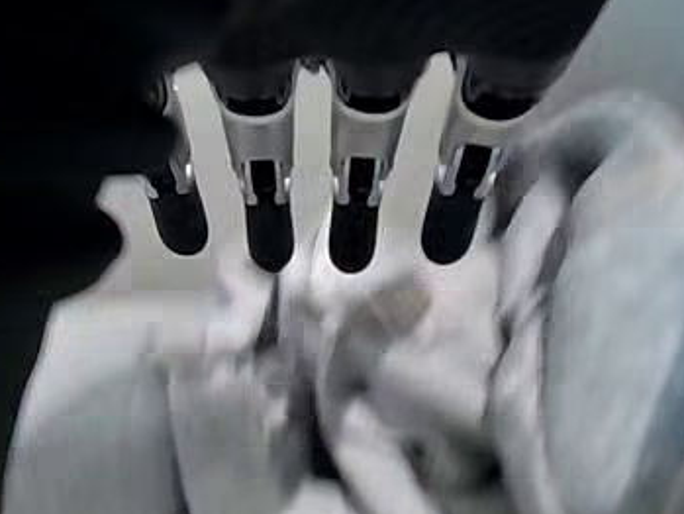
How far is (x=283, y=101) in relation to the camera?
0.13 metres

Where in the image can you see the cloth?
(479, 497)

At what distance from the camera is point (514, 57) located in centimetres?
8.2

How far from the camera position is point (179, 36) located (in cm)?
5.6

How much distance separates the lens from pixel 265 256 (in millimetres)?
158

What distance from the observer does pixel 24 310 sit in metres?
0.06

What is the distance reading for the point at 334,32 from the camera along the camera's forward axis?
0.244 ft

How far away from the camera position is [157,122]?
6.2 centimetres
